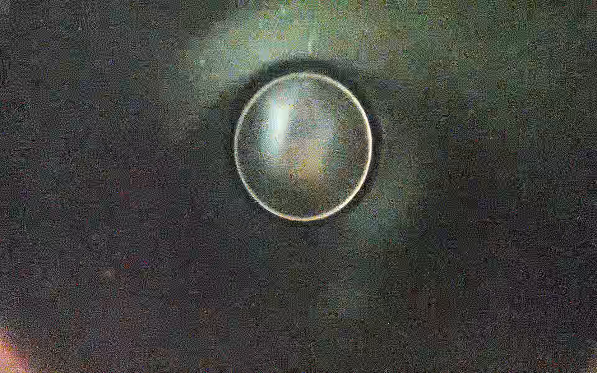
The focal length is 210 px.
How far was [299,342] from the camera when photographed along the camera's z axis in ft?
0.221

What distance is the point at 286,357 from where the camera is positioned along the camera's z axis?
2.42 inches

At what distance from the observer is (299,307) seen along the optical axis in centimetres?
8.3

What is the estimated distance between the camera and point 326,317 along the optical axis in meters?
0.089

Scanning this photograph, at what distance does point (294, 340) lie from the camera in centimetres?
7.2

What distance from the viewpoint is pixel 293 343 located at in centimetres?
7.2

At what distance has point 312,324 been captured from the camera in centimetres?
12.5

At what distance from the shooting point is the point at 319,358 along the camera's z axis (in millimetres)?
61
